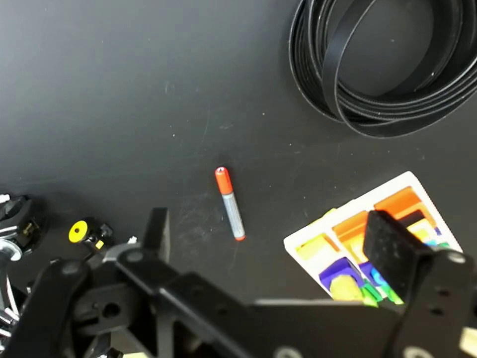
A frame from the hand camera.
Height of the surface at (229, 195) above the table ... 0.02m
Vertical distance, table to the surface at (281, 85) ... 0.00m
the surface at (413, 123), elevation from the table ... 0.06m
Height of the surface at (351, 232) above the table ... 0.02m
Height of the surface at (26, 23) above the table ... 0.00m
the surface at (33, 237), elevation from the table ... 0.07m
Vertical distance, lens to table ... 0.45m
